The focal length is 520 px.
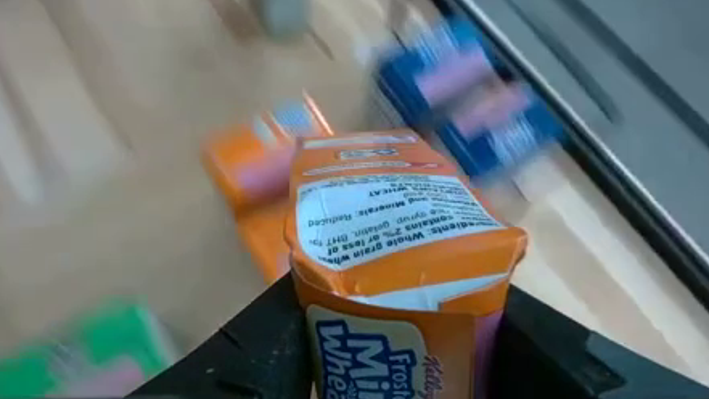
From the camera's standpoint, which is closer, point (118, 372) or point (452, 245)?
point (452, 245)

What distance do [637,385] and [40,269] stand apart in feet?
1.323

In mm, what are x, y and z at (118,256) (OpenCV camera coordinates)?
(-173, 42, 381)

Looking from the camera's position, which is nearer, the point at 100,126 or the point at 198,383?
the point at 198,383

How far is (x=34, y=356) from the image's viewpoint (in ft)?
0.775

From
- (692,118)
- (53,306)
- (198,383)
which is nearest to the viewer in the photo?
(198,383)

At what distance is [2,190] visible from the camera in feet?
1.420

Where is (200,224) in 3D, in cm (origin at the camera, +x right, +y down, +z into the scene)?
(-11.8, 1.9, 39.8)

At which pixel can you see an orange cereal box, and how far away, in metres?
(394,322), 0.076 metres

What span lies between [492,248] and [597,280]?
1.428ft

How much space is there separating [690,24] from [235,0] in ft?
6.201

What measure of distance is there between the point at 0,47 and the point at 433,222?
1.807 feet

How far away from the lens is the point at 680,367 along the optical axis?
0.440 m

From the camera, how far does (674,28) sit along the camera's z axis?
182.9 cm

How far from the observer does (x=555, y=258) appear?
1.533 feet

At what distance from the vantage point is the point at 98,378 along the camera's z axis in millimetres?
234

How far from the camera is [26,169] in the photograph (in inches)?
17.42

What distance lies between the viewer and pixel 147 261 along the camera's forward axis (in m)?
0.382
